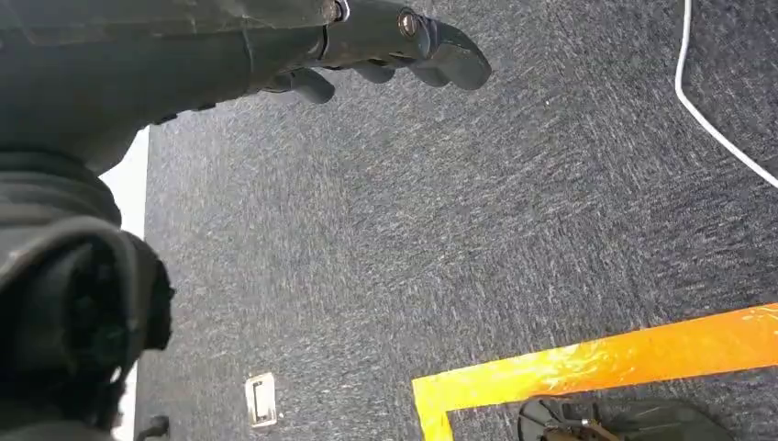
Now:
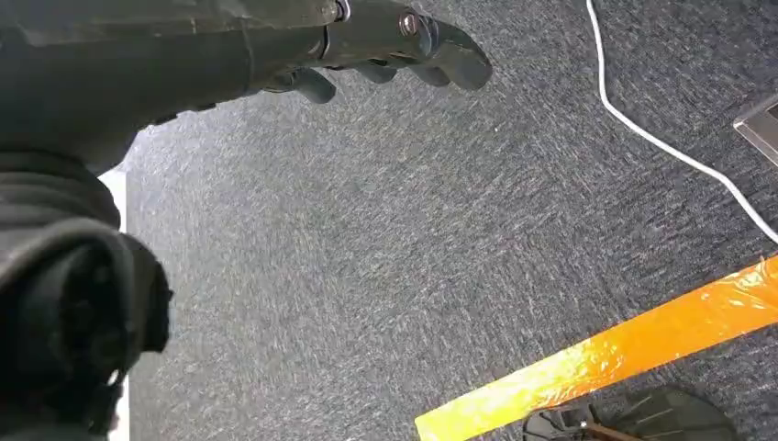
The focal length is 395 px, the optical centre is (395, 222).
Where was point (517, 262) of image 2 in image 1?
[545, 247]
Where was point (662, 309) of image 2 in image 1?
[692, 323]
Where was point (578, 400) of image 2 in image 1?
[581, 395]
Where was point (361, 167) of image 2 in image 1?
[394, 120]
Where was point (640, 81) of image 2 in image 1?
[726, 73]
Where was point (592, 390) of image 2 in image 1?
[598, 389]
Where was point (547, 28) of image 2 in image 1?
out of view
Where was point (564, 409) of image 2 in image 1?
[565, 401]
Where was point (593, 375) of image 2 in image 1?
[602, 374]
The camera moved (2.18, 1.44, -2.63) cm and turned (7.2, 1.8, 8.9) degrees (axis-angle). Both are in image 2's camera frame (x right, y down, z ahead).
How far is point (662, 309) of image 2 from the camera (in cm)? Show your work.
Same point in image 1: (692, 323)
Lens distortion: small
Without the rotation = (692, 323) rotated by (-7.2, -1.8, -8.9) degrees = (698, 327)
Parallax in x = 698 - 662 = 36 px
Pixels from centre = 698 - 395 = 303 px
Depth = (focal length × move right - pixels from centre × move ahead) / parallax = (395 × 2.18 - 303 × (-2.63)) / 36 = (861.1 - (-796.89)) / 36 = 1657.99 / 36 = 46.1 cm
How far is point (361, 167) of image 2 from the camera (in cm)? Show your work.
Same point in image 1: (394, 120)
Lens distortion: small
Without the rotation = (394, 120) rotated by (-7.2, -1.8, -8.9) degrees = (370, 174)
Parallax in x = 370 - 361 = 9 px, too small to triangulate
Estimated depth ≈ 84.0 cm
